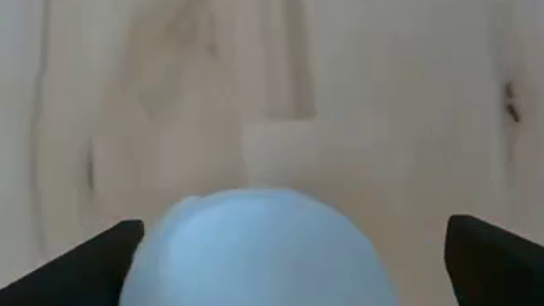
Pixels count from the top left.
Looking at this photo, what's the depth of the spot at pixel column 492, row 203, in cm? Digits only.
14.7
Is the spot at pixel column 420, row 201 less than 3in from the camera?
no
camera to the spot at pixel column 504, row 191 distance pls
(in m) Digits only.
0.147
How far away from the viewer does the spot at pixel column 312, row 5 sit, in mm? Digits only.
151
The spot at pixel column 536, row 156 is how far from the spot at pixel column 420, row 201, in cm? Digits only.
3.2
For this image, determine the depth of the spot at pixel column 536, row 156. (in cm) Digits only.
14.7
